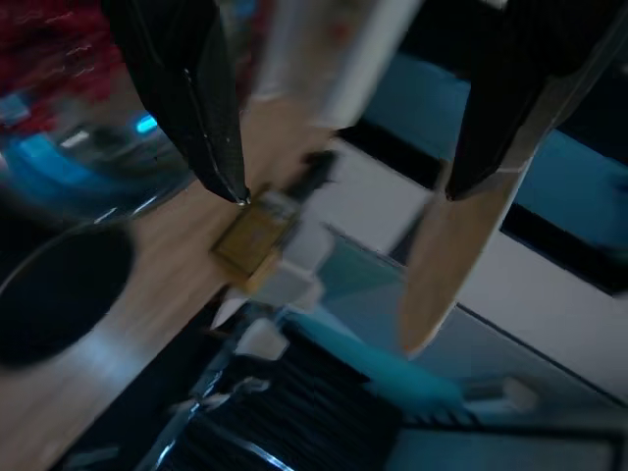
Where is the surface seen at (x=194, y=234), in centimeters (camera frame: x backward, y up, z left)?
(-45.6, 1.1, 14.1)

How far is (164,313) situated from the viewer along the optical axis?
19.94 inches

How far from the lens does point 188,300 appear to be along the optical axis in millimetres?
559

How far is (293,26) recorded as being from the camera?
0.29 m

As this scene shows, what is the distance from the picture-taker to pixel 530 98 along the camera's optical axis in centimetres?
6.7

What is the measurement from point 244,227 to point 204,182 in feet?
1.49

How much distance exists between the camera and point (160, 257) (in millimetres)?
412

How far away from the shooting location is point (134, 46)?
62 millimetres

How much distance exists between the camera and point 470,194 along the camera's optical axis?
99mm

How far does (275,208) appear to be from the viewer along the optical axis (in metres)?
0.56

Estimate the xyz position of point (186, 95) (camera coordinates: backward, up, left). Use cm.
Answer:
(-6.8, 2.6, 2.2)

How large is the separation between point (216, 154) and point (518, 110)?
0.06 m

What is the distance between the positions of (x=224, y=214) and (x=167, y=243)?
110mm

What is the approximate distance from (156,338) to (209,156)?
20.04 inches

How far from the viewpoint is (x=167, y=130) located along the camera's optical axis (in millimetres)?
78

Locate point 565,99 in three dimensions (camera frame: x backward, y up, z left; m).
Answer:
(-0.066, 0.025, -0.044)
